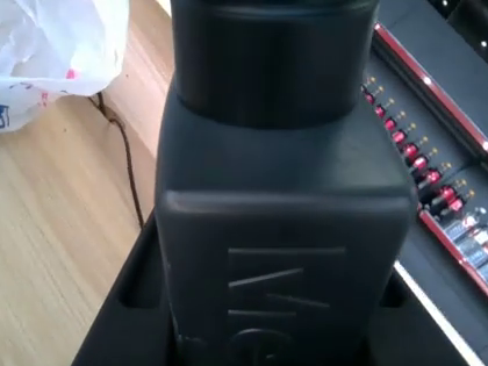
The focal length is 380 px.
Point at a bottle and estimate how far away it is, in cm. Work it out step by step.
Position in the image: (461, 225)
Opposite edges: (447, 235), (485, 210)
Apparent span = sqrt((485 - 447)^2 + (235 - 210)^2) = 45 px
True span: about 19.8 cm
Distance = focal length * true span / apparent span = 380 * 19.8 / 45 = 167.2 cm
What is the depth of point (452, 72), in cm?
174.1
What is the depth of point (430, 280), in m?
1.851
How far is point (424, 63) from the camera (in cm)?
174.7
